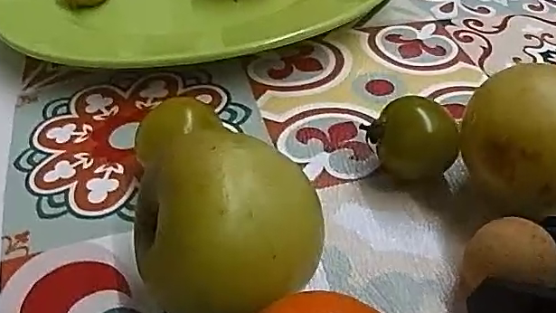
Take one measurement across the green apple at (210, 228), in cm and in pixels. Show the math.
True size ~ 4.5 cm
Endpoints: (138, 269), (304, 175)
Size in pixels = sqrt((304 - 138)**2 + (269 - 175)**2) = 191 px
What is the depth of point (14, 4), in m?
0.229
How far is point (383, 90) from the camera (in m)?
0.216
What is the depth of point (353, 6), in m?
0.219
